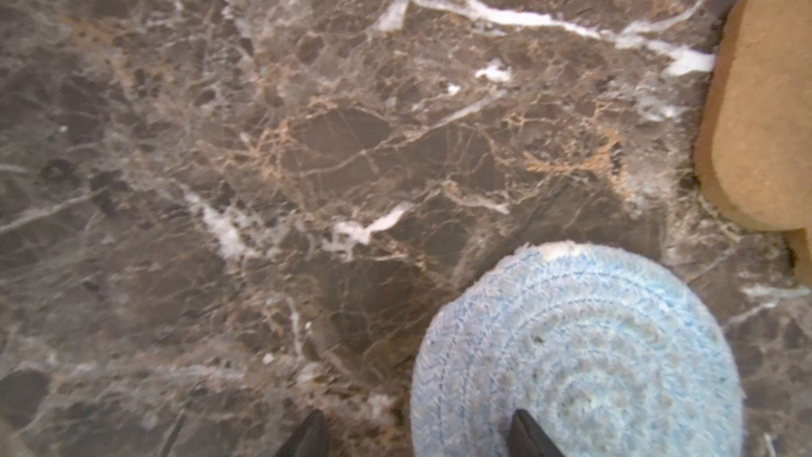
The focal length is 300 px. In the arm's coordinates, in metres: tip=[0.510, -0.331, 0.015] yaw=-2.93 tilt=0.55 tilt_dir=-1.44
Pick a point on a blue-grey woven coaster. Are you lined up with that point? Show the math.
Blue-grey woven coaster: at (577, 383)
Where the gripper would land: (412, 425)
Gap right in the image ~ 0.053 m
Gap up in the image ~ 0.013 m
Image right, in the arm's axes = (cos(yaw), sin(yaw)) = (cos(-2.93), sin(-2.93)) = (-0.978, -0.210)
Image up, in the arm's axes = (-sin(yaw), cos(yaw)) = (0.210, -0.978)
Move = gap right * image right + gap up * image up = 0.053 * (-0.978, -0.210) + 0.013 * (0.210, -0.978) = (-0.049, -0.024) m
Target = tip + move = (0.510, -0.331) + (-0.049, -0.024) = (0.461, -0.355) m
Length of the move = sqrt((-0.049)**2 + (-0.024)**2) = 0.055 m
Lined up (within 0.02 m)? 0.055 >= 0.02, so no
